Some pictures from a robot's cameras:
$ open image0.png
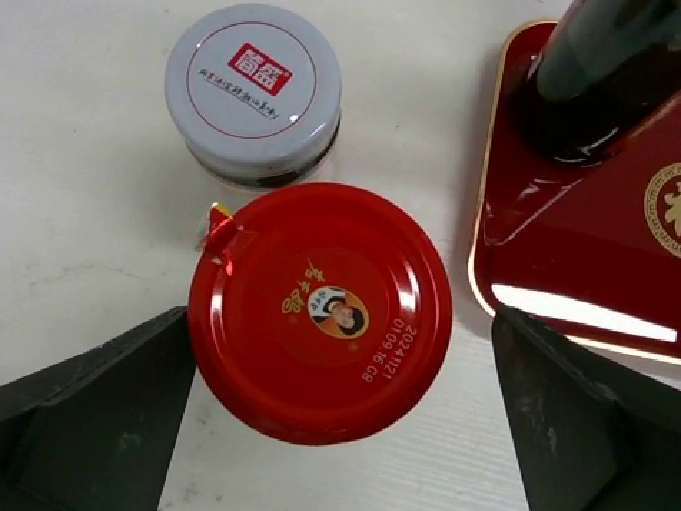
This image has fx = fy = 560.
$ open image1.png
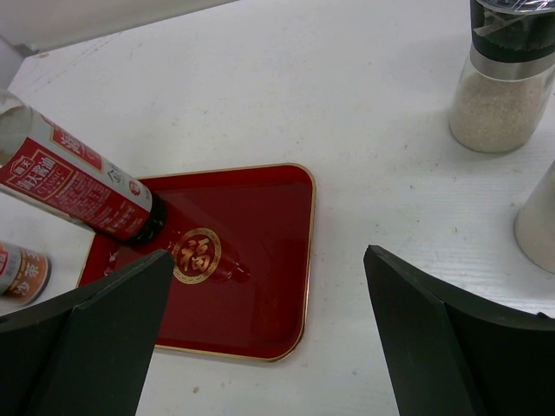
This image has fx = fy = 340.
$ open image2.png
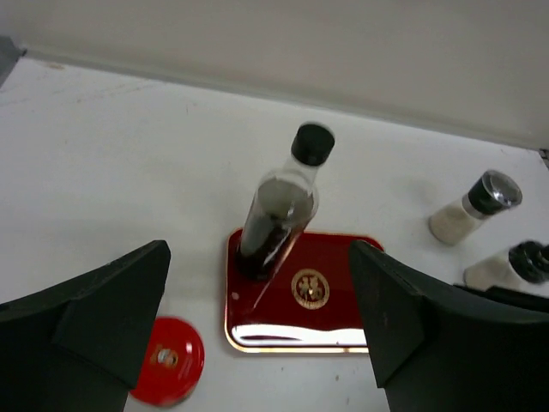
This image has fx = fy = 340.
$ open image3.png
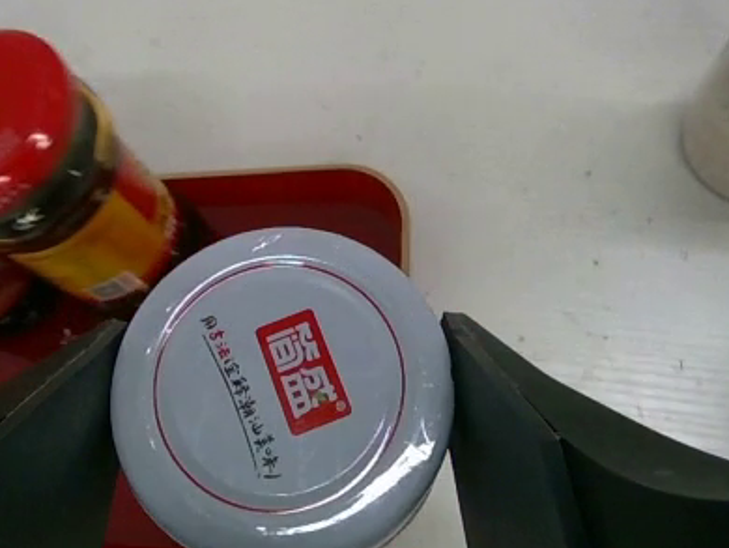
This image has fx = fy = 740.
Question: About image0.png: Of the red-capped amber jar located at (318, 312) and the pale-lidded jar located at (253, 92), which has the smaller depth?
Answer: red-capped amber jar

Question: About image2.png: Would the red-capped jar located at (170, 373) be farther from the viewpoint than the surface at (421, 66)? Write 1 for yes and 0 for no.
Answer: 0

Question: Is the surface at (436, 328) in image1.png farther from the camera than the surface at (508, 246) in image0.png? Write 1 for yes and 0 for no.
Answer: 0

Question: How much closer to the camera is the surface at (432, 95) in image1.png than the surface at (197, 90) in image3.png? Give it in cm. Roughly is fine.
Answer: 6

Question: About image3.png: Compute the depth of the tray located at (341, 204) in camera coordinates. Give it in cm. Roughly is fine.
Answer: 32

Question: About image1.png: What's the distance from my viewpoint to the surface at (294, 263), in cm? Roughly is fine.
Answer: 29

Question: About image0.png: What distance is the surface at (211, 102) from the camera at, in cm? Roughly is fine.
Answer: 19

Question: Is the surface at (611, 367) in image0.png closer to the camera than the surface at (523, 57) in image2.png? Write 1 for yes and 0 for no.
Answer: 1

